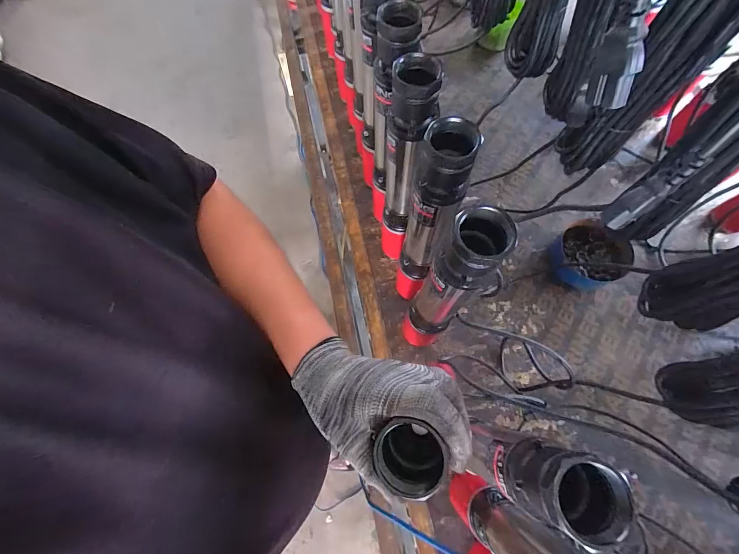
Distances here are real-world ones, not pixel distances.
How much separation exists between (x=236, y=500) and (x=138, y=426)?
12.2cm

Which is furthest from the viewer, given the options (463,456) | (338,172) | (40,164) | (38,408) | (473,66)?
(473,66)

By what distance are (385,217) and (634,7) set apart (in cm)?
45.9

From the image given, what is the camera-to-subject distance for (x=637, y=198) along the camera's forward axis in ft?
0.74

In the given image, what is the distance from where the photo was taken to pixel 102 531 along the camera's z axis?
17.9 centimetres

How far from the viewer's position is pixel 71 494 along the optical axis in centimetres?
16.5

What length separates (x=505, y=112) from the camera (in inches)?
35.34

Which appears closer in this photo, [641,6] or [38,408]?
[38,408]

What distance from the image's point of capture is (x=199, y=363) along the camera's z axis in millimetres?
238

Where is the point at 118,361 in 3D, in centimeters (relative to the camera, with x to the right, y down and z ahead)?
(-14.4, 4.8, 19.0)

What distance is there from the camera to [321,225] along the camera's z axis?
80.5 cm

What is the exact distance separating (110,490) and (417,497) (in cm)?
18.7

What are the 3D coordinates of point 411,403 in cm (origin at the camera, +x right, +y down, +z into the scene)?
(3.1, 9.2, 24.1)

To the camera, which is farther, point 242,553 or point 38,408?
point 242,553

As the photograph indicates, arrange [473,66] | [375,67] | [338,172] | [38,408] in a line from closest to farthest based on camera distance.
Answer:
[38,408] → [375,67] → [338,172] → [473,66]

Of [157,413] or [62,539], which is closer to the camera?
[62,539]

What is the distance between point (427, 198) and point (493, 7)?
1.214 ft

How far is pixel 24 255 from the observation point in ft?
0.53

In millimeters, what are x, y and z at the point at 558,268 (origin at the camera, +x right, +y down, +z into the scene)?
(413, -18, 728)

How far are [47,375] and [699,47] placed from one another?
0.49m

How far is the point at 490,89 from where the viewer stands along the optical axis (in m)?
0.92

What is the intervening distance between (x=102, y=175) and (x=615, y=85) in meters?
0.32

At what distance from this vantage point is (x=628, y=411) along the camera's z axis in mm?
637
